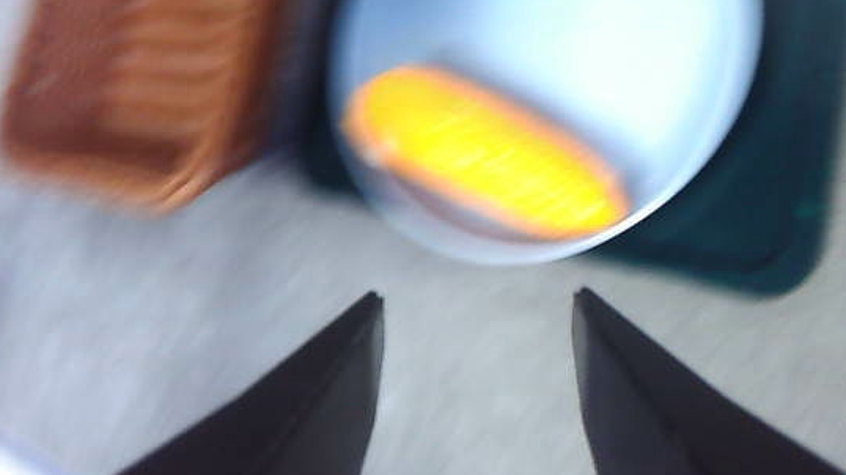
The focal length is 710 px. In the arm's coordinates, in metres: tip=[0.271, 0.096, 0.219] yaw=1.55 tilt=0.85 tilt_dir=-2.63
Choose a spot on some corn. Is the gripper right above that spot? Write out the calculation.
Corn: pixel (420, 121)
Going straight down, the gripper lands at: (717, 360)
Offset right in the picture ≈ -0.105 m
Offset up in the picture ≈ 0.098 m
Picture right, in the arm's axes = (cos(yaw), sin(yaw)) = (cos(1.55), sin(1.55)) = (0.021, 1.000)
Picture up, in the arm's axes = (-sin(yaw), cos(yaw)) = (-1.000, 0.021)
Move = offset right × picture right + offset up × picture up = -0.105 × (0.021, 1.000) + 0.098 × (-1.000, 0.021) = (-0.100, -0.103) m
New position = tip + move = (0.271, 0.096) + (-0.100, -0.103) = (0.171, -0.007) m
Length of the move = √((-0.100)² + (-0.103)²) = 0.144 m
Lined up (within 0.02 m)? 0.144 ≥ 0.02, so no
